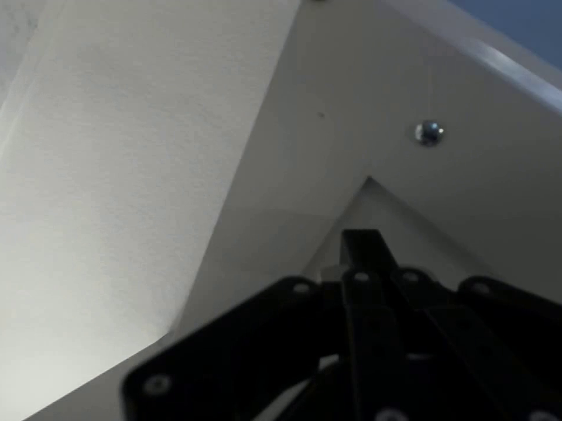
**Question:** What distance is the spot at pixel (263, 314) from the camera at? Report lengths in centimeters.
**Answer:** 10.7 cm or so.

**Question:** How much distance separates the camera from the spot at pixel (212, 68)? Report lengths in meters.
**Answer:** Estimated at 0.437 m.

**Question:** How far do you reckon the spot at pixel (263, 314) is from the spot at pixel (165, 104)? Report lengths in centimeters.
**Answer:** roughly 39.9 cm

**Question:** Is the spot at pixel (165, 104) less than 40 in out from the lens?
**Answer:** Yes.

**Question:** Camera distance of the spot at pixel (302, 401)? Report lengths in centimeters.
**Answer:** Maybe 8.4 cm.

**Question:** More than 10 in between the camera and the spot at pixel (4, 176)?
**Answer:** Yes.

